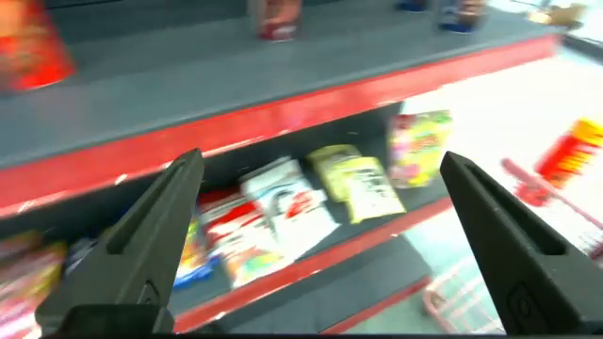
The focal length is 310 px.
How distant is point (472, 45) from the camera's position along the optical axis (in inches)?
18.20

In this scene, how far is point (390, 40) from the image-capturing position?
479 millimetres

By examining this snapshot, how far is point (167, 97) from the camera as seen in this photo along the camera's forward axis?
369mm

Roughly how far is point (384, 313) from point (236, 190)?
70.1 cm

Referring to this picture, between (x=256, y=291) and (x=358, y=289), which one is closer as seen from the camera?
(x=256, y=291)

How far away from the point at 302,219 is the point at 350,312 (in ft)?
1.499

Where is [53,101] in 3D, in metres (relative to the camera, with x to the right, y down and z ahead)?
(-0.301, -0.090, 0.368)

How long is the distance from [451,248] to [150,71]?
123.7 centimetres

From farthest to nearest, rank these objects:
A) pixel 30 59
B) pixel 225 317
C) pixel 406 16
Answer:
pixel 225 317
pixel 406 16
pixel 30 59

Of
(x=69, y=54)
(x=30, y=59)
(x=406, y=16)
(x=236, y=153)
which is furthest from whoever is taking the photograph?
(x=236, y=153)

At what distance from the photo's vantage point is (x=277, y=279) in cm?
65.5

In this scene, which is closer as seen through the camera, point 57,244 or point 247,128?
point 247,128

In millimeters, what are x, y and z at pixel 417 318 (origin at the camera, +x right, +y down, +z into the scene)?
(407, 501, 1068)

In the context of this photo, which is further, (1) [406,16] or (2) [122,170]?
(1) [406,16]

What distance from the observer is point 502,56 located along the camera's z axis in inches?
18.95

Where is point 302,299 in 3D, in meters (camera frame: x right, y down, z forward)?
(0.005, 0.405, 0.997)

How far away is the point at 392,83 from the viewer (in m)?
0.413

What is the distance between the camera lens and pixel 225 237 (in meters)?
0.662

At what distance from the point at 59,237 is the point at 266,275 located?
0.486 metres

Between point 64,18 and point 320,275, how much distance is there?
36.64 inches

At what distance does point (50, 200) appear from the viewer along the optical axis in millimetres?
298

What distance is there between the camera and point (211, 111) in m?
0.345

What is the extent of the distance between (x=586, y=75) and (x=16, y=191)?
11.028ft
